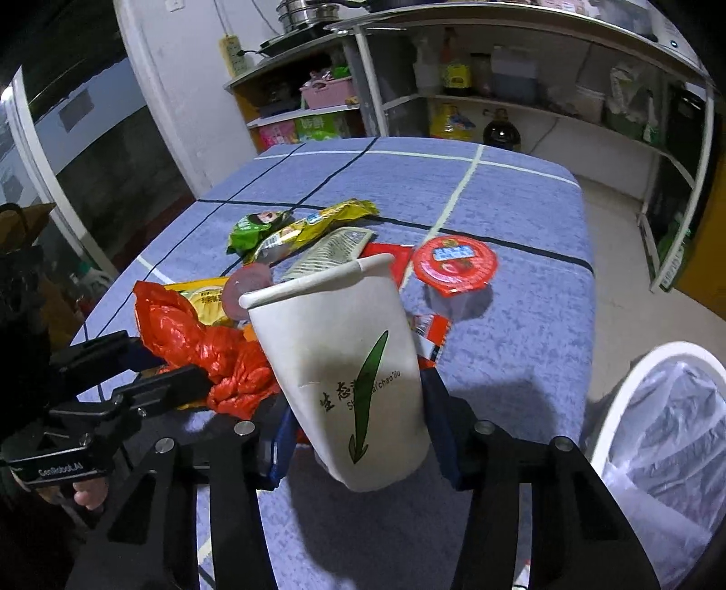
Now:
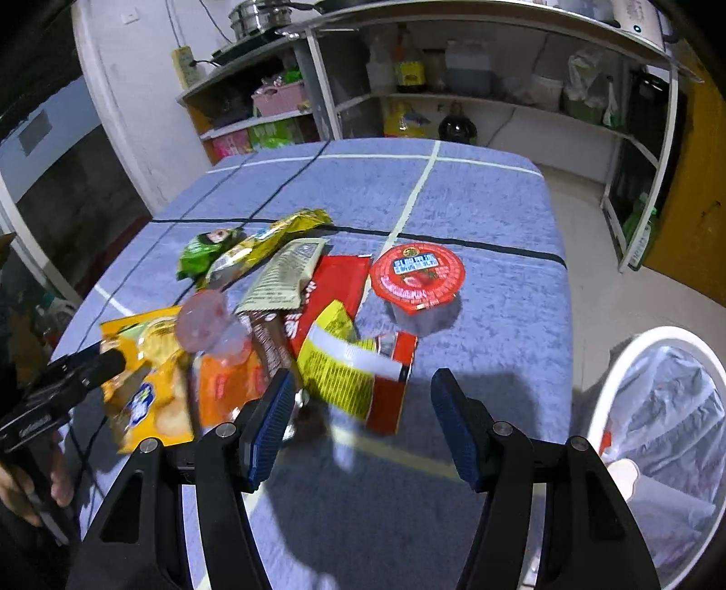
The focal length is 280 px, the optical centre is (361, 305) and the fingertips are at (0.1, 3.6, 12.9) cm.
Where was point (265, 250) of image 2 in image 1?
[313, 233]
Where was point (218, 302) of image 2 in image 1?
[265, 276]
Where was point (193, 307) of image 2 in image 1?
[240, 278]
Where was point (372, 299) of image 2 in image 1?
[411, 285]
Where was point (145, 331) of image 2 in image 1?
[191, 298]
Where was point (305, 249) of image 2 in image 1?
[354, 235]
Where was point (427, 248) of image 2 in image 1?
[466, 241]
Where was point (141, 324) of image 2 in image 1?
[186, 292]
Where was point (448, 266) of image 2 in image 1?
[483, 258]
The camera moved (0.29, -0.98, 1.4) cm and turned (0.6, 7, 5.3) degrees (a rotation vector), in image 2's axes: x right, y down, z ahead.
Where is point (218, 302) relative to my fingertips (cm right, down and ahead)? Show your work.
Match in image 1: (265, 276)
Lens distortion: too large to triangulate
Estimated depth: about 16.7 cm
Right of the camera: about -9.5 cm
Down from the camera: about -0.2 cm
Offset = (right, down, depth) - fingertips = (-9.5, -0.2, 16.7) - (0.1, 3.6, 12.9) = (-9.6, -3.8, 3.8) cm
Would the fingertips close on that exact spot? no
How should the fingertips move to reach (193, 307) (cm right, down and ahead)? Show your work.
Match in image 1: (240, 278)
Lens distortion: too large to triangulate
Estimated depth: about 15.3 cm
Right of the camera: about -10.6 cm
Down from the camera: about 0.1 cm
Offset = (right, down, depth) - fingertips = (-10.6, 0.1, 15.3) - (0.1, 3.6, 12.9) = (-10.7, -3.5, 2.4) cm
Would the fingertips close on that exact spot? no
